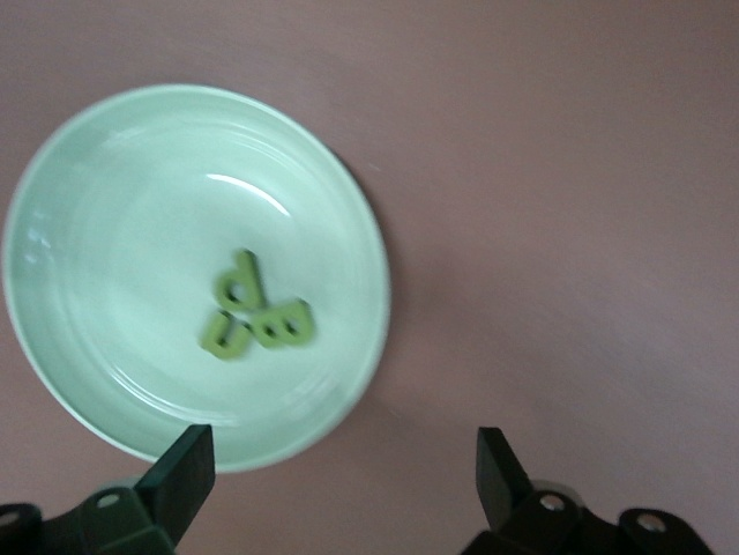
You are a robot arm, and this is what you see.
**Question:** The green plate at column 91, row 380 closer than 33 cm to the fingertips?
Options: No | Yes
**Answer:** Yes

